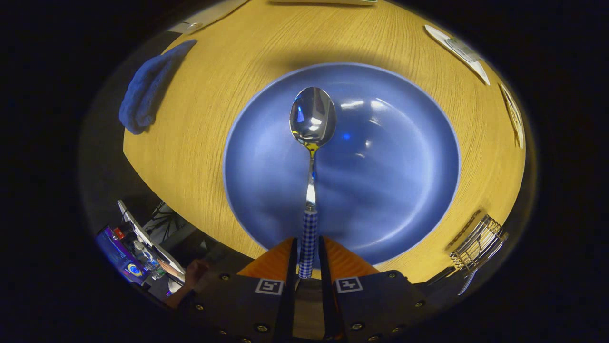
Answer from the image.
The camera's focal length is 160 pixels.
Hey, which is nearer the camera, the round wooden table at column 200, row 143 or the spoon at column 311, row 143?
the spoon

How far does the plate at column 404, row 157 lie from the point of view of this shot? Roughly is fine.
12 cm

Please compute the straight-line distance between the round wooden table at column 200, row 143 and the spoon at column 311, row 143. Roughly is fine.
14 cm

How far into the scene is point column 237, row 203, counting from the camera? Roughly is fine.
12 cm

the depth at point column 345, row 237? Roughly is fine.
15 cm

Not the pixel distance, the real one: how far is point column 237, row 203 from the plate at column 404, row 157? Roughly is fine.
15 cm

